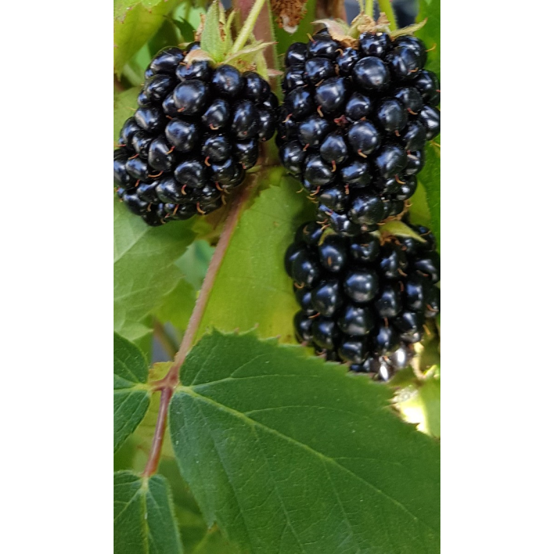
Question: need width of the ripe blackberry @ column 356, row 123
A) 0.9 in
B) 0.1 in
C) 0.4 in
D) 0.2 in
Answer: A

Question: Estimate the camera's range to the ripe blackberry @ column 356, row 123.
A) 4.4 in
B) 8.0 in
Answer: A

